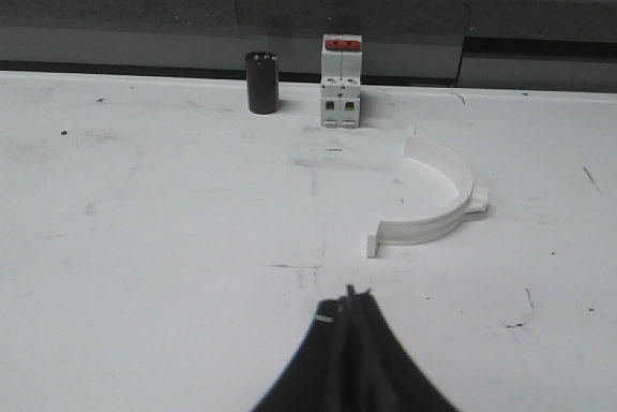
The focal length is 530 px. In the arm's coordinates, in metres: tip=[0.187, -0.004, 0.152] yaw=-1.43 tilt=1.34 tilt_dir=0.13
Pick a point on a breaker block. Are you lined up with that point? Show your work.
Breaker block: at (341, 82)
Where the gripper would land if it went straight down: below the image
Gap right in the image: about 0.001 m
Gap up in the image: about 0.361 m
Image right, in the arm's axes = (cos(yaw), sin(yaw)) = (cos(-1.43), sin(-1.43)) = (0.140, -0.990)
Image up, in the arm's axes = (-sin(yaw), cos(yaw)) = (0.990, 0.140)
Move = gap right * image right + gap up * image up = 0.001 * (0.140, -0.990) + 0.361 * (0.990, 0.140) = (0.358, 0.050) m
New position = tip + move = (0.187, -0.004) + (0.358, 0.050) = (0.545, 0.046) m
Distance to move = sqrt(0.358^2 + 0.050^2) = 0.361 m
Lined up (within 0.02 m)? 0.361 >= 0.02, so no
